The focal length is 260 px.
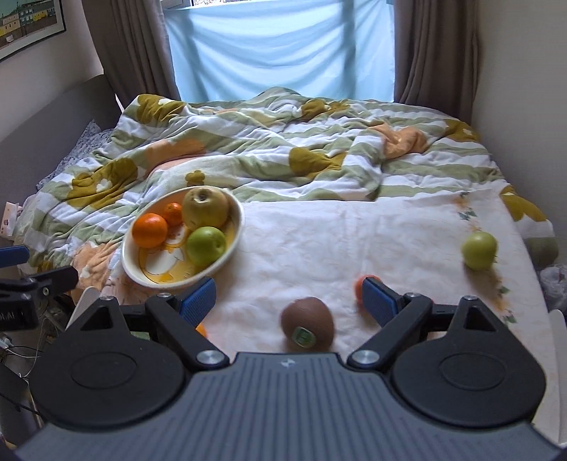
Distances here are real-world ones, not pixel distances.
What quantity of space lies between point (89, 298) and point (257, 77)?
1.452 m

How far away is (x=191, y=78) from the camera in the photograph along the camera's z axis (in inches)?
55.53

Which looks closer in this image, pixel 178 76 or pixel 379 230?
pixel 379 230

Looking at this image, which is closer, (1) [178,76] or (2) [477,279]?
(2) [477,279]

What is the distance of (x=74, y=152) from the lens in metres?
0.965

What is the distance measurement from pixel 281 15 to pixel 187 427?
1.570 metres

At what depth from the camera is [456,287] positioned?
28.0cm

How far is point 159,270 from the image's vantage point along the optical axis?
0.343 metres

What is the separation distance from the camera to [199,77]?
140.9cm

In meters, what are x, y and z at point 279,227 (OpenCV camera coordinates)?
(-0.010, 0.014, 0.388)

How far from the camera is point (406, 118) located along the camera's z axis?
1013 millimetres

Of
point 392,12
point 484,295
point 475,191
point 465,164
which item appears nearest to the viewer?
point 484,295

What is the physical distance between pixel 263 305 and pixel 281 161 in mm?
552

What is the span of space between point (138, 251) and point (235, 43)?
4.518 feet

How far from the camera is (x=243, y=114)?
96.8 cm

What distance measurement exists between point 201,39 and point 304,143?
1013mm

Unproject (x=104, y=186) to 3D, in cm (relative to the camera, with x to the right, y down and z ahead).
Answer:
(-69.7, -12.0, 83.4)

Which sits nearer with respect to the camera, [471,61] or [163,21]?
[471,61]

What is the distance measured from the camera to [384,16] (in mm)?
1043

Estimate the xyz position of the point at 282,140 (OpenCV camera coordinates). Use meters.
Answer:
(-0.014, -0.254, 0.843)

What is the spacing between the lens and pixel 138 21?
3.160 feet

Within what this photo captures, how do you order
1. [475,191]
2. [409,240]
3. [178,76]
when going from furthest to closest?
[178,76] > [475,191] > [409,240]

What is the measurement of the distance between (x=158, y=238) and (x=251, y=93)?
1.343 metres
